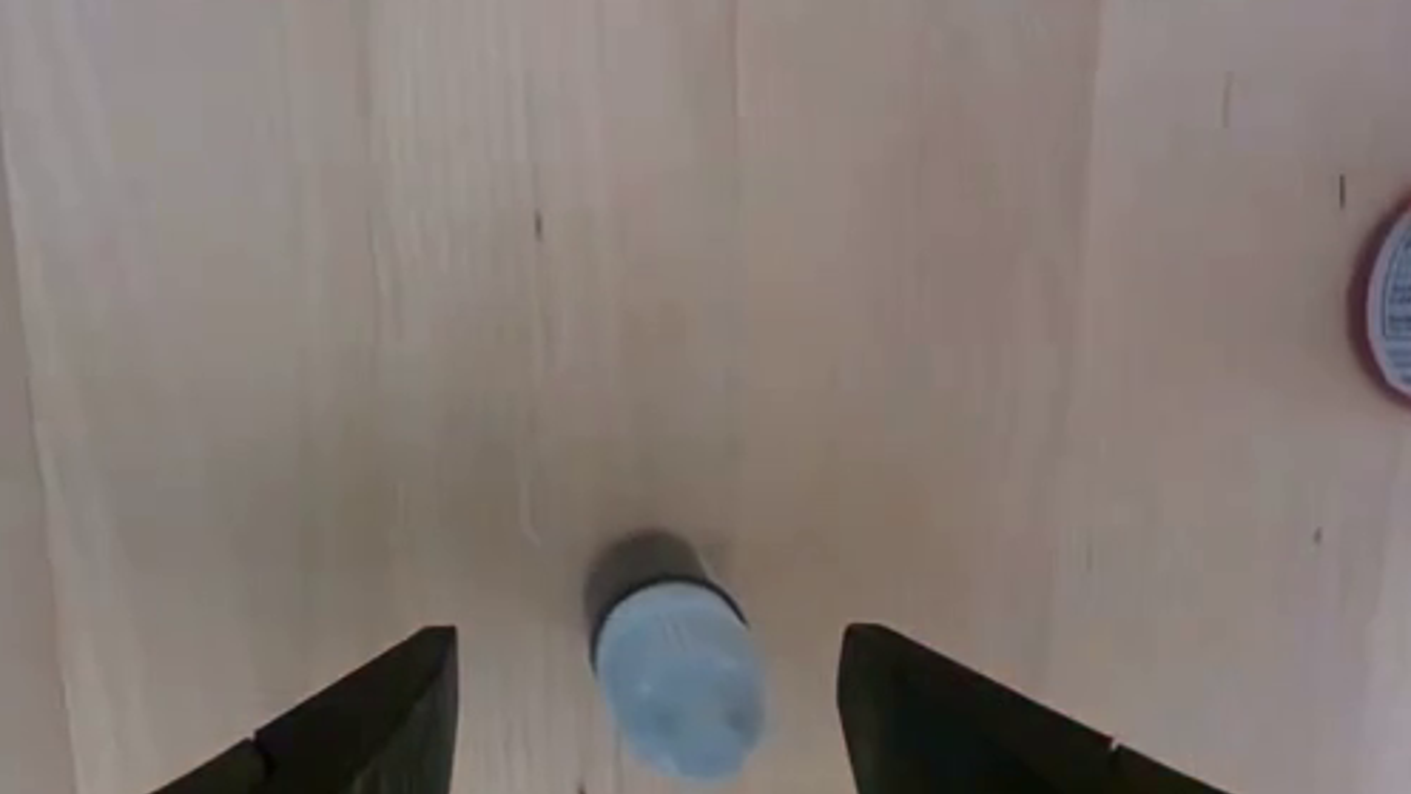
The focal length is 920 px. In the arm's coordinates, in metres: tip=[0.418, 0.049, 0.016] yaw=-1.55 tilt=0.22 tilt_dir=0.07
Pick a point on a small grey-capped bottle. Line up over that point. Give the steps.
Small grey-capped bottle: pixel (675, 661)
Where the gripper would land: (658, 661)
Gap right in the picture ≈ 0.000 m
Gap up in the picture ≈ 0.005 m
Picture right, in the arm's axes = (cos(yaw), sin(yaw)) = (cos(-1.55), sin(-1.55)) = (0.021, -1.000)
Picture up, in the arm's axes = (-sin(yaw), cos(yaw)) = (1.000, 0.021)
Move = gap right × picture right + gap up × picture up = 0.000 × (0.021, -1.000) + 0.005 × (1.000, 0.021) = (0.005, 0.000) m
Target = tip + move = (0.418, 0.049) + (0.005, 0.000) = (0.423, 0.049) m
Length of the move = √(0.005² + 0.000²) = 0.005 m
Lined up already (within 0.02 m)? 0.005 < 0.02, so yes
